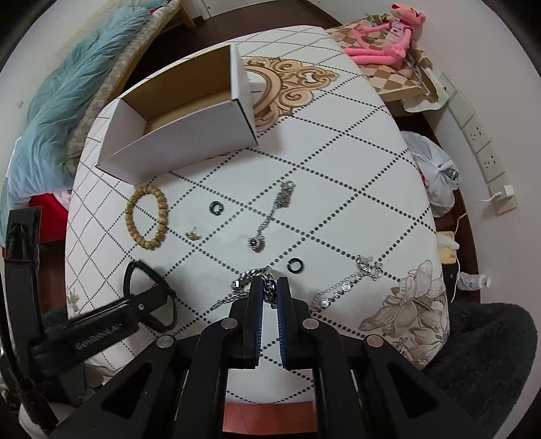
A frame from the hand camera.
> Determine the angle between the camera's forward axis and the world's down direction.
18 degrees
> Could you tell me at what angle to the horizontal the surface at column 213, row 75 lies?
87 degrees
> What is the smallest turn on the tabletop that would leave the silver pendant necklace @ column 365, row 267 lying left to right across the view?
26 degrees
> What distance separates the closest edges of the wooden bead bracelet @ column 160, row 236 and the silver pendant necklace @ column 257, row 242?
93 millimeters
